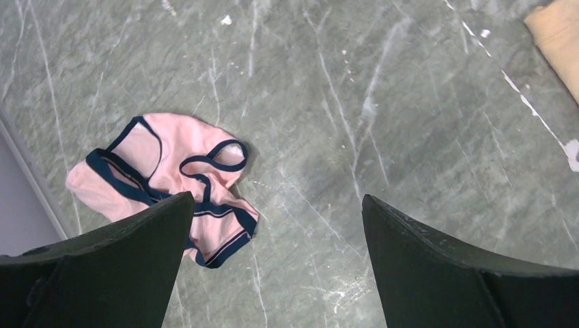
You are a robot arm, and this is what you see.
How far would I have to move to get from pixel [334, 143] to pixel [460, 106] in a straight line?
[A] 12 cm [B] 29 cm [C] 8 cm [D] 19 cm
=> A
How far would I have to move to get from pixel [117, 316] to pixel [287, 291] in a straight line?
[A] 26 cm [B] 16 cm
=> A
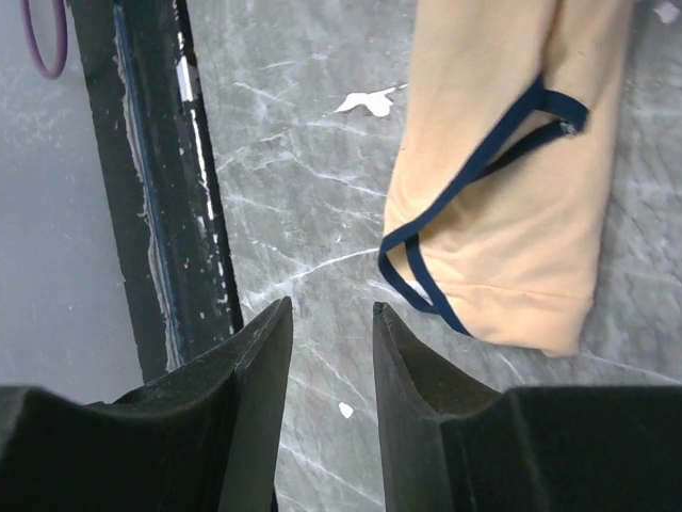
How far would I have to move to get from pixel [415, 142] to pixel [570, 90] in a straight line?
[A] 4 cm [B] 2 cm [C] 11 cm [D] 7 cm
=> D
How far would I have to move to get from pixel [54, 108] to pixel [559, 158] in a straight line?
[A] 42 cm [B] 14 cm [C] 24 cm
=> A
